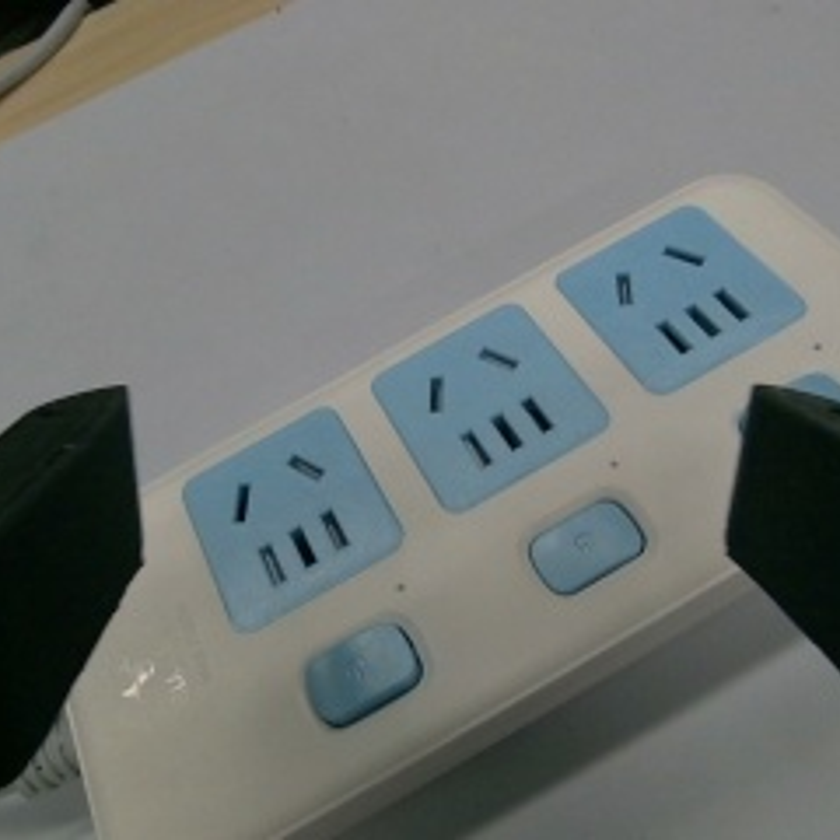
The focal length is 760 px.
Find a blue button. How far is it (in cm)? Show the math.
Location: (365, 670)
Edges: (311, 703), (411, 646)
Span in the image = √((411 - 311)² + (703 - 646)²) = 115 px
Actual span ≈ 1.8 cm
Depth = focal length · actual span / span in the image = 760 · 1.8 / 115 = 11.9 cm
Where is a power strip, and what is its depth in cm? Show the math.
Location: (439, 547)
Edges: (399, 347), (590, 681)
Span in the image = √((590 - 399)² + (681 - 347)²) = 385 px
Actual span ≈ 7.0 cm
Depth = focal length · actual span / span in the image = 760 · 7.0 / 385 = 13.8 cm
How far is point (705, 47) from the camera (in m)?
0.22
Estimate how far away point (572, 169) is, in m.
0.20
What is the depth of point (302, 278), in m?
0.21
